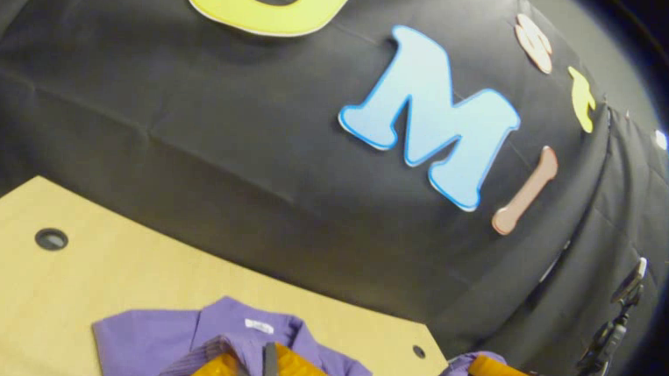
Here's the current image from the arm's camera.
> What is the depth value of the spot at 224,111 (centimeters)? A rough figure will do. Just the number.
46
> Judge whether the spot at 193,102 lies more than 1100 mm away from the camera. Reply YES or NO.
NO.
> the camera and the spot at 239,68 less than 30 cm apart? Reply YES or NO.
NO.
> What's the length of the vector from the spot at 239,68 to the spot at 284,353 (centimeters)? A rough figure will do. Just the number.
50
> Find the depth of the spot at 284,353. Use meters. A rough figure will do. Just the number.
0.11
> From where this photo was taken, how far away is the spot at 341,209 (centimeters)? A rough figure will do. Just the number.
56
